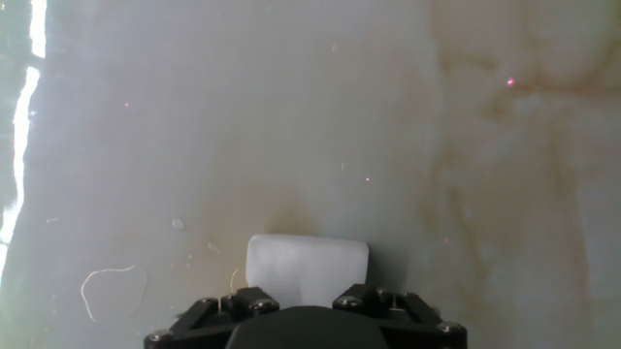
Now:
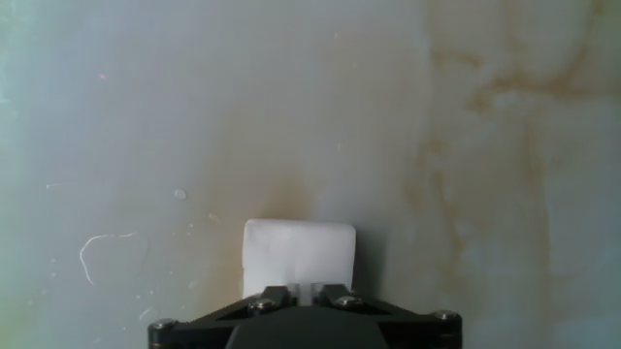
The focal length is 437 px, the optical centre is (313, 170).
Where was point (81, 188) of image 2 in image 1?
[79, 221]
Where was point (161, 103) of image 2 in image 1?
[155, 129]
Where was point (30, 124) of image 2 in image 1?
[27, 158]
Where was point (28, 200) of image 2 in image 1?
[27, 235]
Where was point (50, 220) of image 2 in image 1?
[50, 255]
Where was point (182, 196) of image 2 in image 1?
[181, 225]
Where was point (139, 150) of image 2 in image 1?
[135, 179]
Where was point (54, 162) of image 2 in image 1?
[52, 195]
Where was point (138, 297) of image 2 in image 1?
[139, 332]
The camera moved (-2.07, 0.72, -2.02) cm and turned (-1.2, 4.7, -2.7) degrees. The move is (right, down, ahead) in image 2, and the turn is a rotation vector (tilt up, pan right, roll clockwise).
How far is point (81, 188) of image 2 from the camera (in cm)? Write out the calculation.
Same point in image 1: (79, 221)
Lens distortion: small
With the camera's turn undone = (79, 221) rotated by (1.2, -4.7, 2.7) degrees = (29, 202)
Shift in x = 29 − 81 = -52 px
Pixels from centre = 29 − 313 = -284 px
Depth = (focal length × move right − pixels from centre × move ahead) ÷ shift = (437 × (-2.07) − (-284) × (-2.02)) ÷ (-52) = (-904.59 − 573.68) ÷ (-52) = -1478.27 ÷ (-52) = 28.4 cm
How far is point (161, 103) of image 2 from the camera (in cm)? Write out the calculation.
Same point in image 1: (155, 129)
Lens distortion: small
With the camera's turn undone = (155, 129) rotated by (1.2, -4.7, 2.7) degrees = (115, 110)
Shift in x = 115 − 161 = -46 px
Pixels from centre = 115 − 313 = -198 px
Depth = (focal length × move right − pixels from centre × move ahead) ÷ shift = (437 × (-2.07) − (-198) × (-2.02)) ÷ (-46) = (-904.59 − 399.96) ÷ (-46) = -1304.55 ÷ (-46) = 28.4 cm
